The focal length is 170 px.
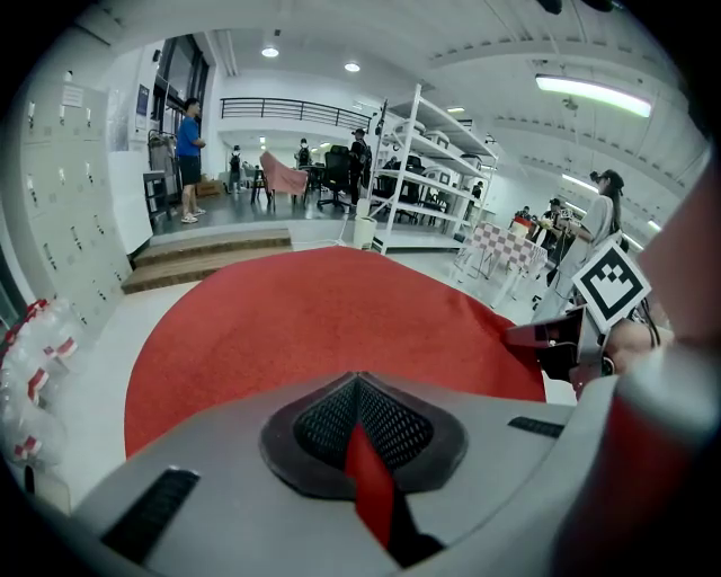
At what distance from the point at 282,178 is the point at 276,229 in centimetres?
92.9

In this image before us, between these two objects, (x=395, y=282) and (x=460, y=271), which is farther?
(x=460, y=271)

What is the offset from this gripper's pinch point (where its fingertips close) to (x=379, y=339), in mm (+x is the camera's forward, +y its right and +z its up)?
(83, 20, -5)

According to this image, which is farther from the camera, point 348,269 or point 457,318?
point 348,269

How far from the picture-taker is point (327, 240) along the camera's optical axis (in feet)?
7.099

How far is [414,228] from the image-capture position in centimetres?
266.1

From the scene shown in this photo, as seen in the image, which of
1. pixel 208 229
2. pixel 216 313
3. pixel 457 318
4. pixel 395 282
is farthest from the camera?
pixel 208 229

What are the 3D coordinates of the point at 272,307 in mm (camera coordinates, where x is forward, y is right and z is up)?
(211, -109, -22)

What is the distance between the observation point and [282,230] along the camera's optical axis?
5.924ft

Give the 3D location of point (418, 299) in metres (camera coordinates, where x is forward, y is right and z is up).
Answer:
(0.273, 0.106, -0.015)

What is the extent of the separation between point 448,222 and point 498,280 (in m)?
1.506

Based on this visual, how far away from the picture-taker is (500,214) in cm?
396.2

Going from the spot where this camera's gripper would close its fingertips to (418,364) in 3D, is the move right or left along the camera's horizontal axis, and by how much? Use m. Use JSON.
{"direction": "right", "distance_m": 0.061}

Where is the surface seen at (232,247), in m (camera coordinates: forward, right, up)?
(1.432, -1.196, 0.421)

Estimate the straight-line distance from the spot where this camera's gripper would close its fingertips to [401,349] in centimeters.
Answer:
8.8

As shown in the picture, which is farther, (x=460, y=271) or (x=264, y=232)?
(x=460, y=271)

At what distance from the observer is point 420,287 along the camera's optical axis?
0.304 metres

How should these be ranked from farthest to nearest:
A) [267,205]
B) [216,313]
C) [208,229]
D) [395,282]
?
[267,205] > [208,229] > [395,282] > [216,313]

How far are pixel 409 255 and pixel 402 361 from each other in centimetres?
223.8

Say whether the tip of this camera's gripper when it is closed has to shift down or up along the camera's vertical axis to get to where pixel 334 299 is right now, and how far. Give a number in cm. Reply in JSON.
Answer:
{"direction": "up", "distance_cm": 4.0}

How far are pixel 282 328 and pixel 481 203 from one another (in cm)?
332.9

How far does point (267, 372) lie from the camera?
0.140 meters

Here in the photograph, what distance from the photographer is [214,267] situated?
1.192m

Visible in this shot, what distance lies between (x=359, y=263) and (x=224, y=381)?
30.2 centimetres

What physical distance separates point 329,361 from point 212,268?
5.166 ft

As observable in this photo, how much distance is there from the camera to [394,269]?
1.155 ft

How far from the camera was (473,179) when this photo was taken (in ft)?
7.628
